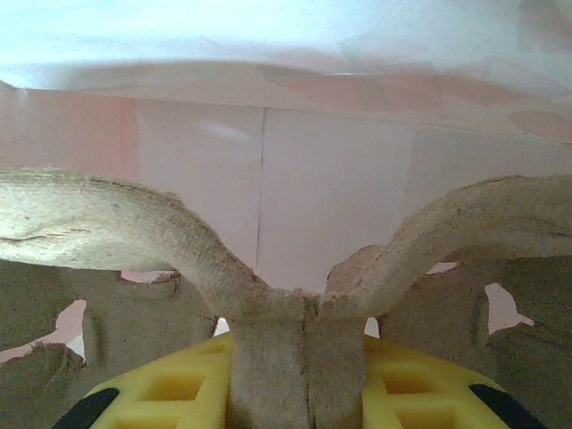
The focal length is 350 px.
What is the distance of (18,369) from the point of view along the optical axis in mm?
97

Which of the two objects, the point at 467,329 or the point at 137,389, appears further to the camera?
the point at 467,329

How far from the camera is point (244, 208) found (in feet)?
0.590

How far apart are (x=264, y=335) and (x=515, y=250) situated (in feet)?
0.212

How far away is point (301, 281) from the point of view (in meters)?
0.179

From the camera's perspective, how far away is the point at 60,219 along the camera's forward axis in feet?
0.220

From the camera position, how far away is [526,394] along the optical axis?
0.099 m

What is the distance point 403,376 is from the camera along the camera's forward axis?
7.1 centimetres

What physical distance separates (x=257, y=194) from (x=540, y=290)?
0.402 feet

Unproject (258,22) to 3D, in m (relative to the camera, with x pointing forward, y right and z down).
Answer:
(0.159, -0.014, -0.088)

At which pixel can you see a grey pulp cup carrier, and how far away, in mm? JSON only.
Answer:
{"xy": [133, 232], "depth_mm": 64}

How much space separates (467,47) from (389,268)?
0.141 metres

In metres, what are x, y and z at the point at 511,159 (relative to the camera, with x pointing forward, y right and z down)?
(0.159, 0.102, -0.025)

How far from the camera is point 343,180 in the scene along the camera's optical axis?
171 millimetres

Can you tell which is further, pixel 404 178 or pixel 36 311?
pixel 404 178

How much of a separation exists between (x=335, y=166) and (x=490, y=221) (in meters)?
0.107

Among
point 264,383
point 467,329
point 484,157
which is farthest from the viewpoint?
point 484,157

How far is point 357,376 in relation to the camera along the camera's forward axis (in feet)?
0.207
